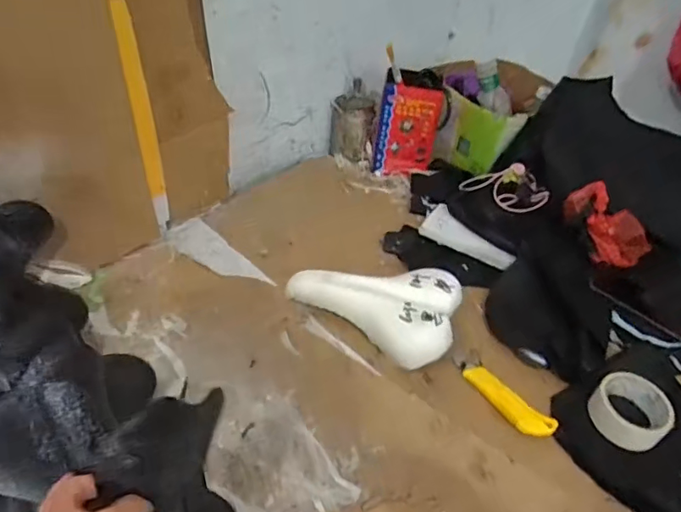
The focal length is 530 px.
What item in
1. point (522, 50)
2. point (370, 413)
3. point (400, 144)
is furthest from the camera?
point (522, 50)

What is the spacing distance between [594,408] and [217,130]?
0.70 m

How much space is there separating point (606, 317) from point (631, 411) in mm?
147

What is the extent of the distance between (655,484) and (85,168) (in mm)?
847

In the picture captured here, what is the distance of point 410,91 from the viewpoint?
0.99m

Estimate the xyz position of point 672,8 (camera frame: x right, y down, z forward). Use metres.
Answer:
(0.638, -0.474, 1.020)

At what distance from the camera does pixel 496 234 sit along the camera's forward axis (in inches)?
37.45

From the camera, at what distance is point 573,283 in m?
0.85

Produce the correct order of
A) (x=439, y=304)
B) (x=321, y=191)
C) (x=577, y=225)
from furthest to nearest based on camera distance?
(x=321, y=191)
(x=577, y=225)
(x=439, y=304)

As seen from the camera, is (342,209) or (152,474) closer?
(152,474)

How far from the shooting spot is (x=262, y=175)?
105.4cm

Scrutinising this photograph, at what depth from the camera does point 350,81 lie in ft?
3.67

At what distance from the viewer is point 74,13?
2.016 ft

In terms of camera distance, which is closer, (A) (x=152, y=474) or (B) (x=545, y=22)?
(A) (x=152, y=474)

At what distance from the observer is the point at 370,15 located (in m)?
1.23

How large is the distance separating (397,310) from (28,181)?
51.4 cm

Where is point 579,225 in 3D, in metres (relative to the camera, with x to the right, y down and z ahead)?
(0.386, -0.050, 0.857)

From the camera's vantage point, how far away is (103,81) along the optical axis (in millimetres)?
681

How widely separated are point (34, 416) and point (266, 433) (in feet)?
0.86

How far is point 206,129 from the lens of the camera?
85.4 centimetres

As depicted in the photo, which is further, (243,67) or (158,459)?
(243,67)

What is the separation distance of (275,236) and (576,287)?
1.644 ft

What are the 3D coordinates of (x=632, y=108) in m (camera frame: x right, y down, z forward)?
(0.653, -0.331, 1.191)
